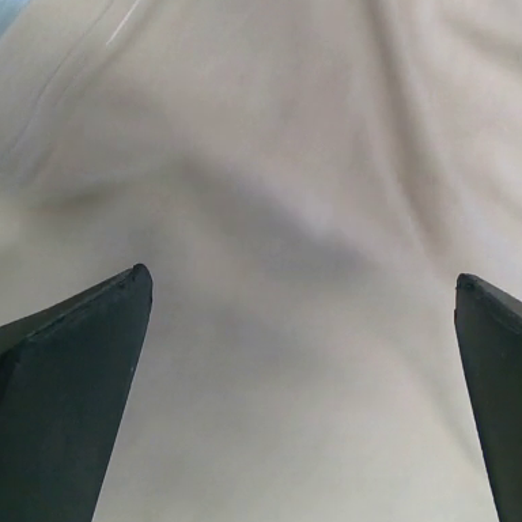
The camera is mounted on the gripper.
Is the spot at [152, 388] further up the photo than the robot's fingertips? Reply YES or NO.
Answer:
NO
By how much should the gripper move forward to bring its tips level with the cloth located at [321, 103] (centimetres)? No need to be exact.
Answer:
9 centimetres
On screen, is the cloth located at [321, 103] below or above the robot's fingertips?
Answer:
above
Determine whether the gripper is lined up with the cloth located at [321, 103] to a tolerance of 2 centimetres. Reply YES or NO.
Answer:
YES
